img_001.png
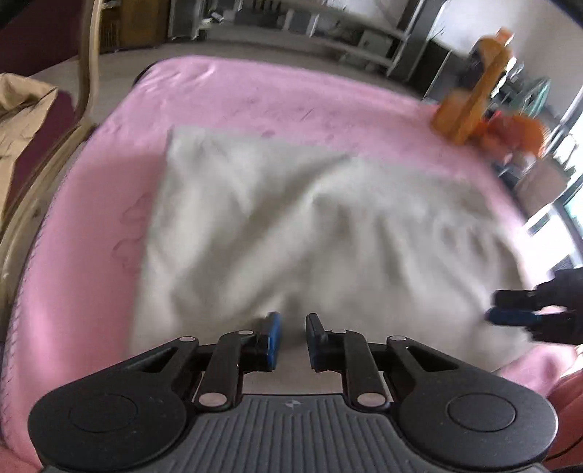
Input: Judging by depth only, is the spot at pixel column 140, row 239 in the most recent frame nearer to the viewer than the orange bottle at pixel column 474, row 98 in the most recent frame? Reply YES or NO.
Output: YES
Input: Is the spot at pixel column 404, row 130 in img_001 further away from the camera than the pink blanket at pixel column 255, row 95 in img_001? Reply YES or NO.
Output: YES
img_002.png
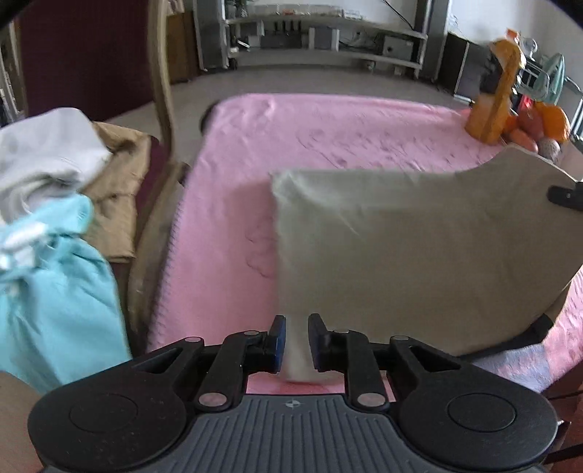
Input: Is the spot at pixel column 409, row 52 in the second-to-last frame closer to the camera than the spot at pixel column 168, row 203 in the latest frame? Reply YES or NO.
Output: NO
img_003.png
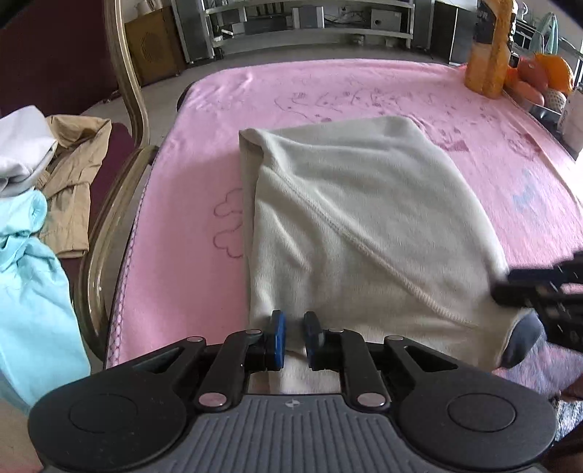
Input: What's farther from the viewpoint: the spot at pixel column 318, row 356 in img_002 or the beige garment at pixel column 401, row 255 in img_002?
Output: the beige garment at pixel column 401, row 255 in img_002
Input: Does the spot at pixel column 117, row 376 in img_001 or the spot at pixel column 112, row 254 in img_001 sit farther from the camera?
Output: the spot at pixel column 112, row 254 in img_001
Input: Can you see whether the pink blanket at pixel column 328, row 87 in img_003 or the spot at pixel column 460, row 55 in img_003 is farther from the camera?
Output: the spot at pixel column 460, row 55 in img_003
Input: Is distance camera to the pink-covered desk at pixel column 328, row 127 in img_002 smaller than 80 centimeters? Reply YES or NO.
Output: YES
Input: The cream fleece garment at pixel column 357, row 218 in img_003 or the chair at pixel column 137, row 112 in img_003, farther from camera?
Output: the chair
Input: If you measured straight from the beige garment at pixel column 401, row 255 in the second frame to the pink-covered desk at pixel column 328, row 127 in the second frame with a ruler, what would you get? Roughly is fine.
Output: 30 centimeters
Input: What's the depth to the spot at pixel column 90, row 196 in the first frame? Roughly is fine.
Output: 20 centimeters
